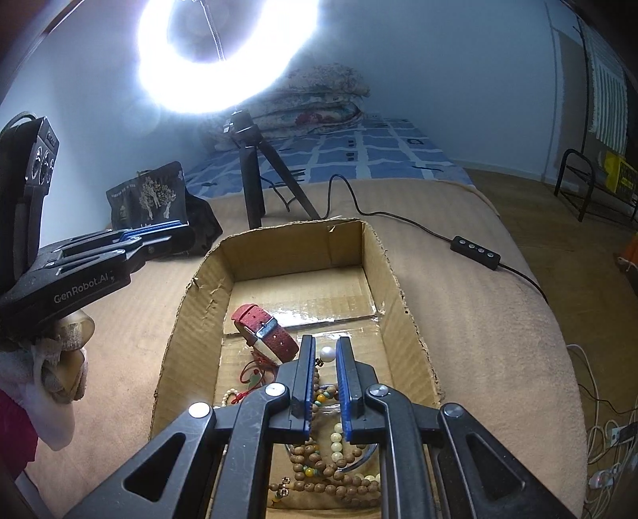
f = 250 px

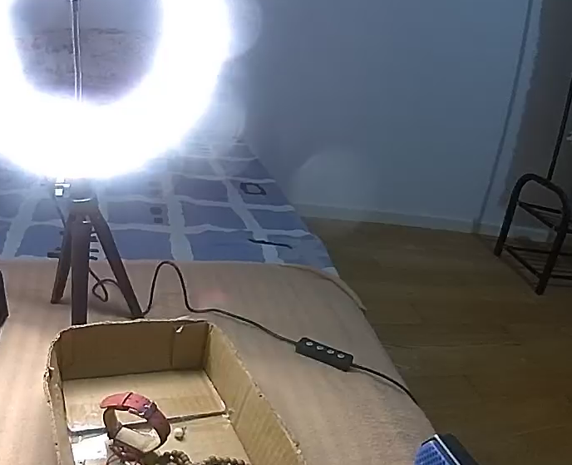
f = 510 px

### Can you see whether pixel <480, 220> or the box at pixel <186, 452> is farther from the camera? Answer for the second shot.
pixel <480, 220>

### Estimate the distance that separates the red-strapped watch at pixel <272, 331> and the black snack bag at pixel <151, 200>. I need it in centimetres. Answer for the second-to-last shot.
about 32 centimeters

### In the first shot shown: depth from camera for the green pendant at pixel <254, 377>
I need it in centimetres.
about 20 centimeters

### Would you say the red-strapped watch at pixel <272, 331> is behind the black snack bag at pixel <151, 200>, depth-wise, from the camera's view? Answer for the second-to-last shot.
no

